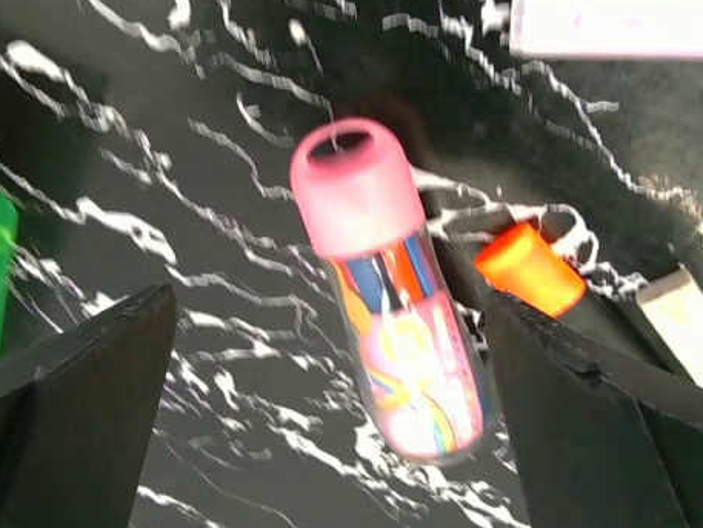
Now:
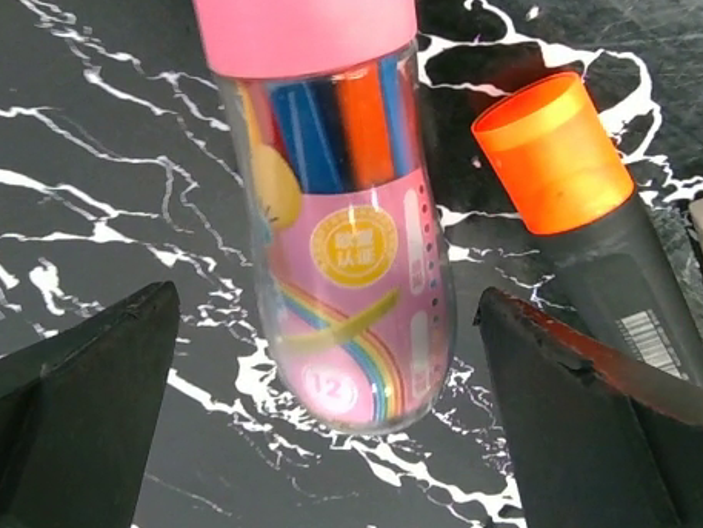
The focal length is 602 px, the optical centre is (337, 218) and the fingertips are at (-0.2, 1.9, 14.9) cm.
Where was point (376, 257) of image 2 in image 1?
[421, 348]
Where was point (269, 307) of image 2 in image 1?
[364, 385]
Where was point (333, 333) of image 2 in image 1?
[404, 398]
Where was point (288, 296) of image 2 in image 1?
[374, 377]
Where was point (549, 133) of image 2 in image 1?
[519, 262]
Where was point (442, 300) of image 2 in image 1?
[470, 372]
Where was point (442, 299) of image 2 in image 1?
[470, 371]
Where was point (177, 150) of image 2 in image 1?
[301, 290]
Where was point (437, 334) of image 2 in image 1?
[471, 394]
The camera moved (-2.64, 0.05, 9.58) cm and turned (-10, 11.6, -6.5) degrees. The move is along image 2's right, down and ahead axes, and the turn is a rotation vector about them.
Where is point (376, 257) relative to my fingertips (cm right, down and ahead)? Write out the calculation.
Match in image 1: (421, 348)
Lens distortion: small
Without the rotation = (421, 348) rotated by (10, -11.6, 6.5) degrees = (289, 242)
Disparity in x = 289 - 376 = -87 px
Pixels from centre = 289 - 337 = -48 px
Depth = (focal length * move right - pixels from centre * move ahead) / disparity = (602 * (-2.64) - (-48) * 9.58) / (-87) = (-1589.28 - (-459.84)) / (-87) = -1129.44 / (-87) = 13.0 cm
Right of the camera = (x - centre x) * depth / focal length = (376 - 337) * 13.0 / 602 = 0.8 cm
Down from the camera = (y - centre y) * depth / focal length = (257 - 218) * 13.0 / 602 = 0.8 cm
From the fingertips = (right, down, depth) - fingertips = (0.8, 0.8, 13.0) - (-0.2, 1.9, 14.9) = (1.0, -1.1, -1.9) cm
If I closed now, would that point be between the fingertips? no
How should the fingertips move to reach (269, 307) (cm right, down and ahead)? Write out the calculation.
Match in image 1: (364, 385)
Lens distortion: small
Without the rotation = (364, 385) rotated by (10, -11.6, 6.5) degrees = (229, 272)
Disparity in x = 229 - 269 = -40 px
Pixels from centre = 229 - 337 = -108 px
Depth = (focal length * move right - pixels from centre * move ahead) / disparity = (602 * (-2.64) - (-108) * 9.58) / (-40) = (-1589.28 - (-1034.64)) / (-40) = -554.64 / (-40) = 13.9 cm
Right of the camera = (x - centre x) * depth / focal length = (269 - 337) * 13.9 / 602 = -1.6 cm
Down from the camera = (y - centre y) * depth / focal length = (307 - 218) * 13.9 / 602 = 2.1 cm
From the fingertips = (right, down, depth) - fingertips = (-1.6, 2.1, 13.9) - (-0.2, 1.9, 14.9) = (-1.4, 0.2, -1.0) cm
If I closed now, would that point be between the fingertips? yes
